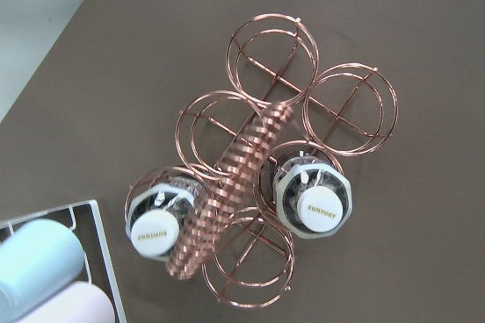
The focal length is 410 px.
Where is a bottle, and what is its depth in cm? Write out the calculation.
Pixel: (311, 192)
Opposite edges: (275, 199), (350, 189)
Size in the image = √((350 - 275)² + (199 - 189)²) = 76 px
Actual size ≈ 5.7 cm
Distance = focal length · actual size / size in the image = 410 · 5.7 / 76 = 30.8 cm
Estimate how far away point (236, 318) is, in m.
0.50
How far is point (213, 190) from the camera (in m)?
0.31
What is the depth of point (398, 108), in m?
0.49
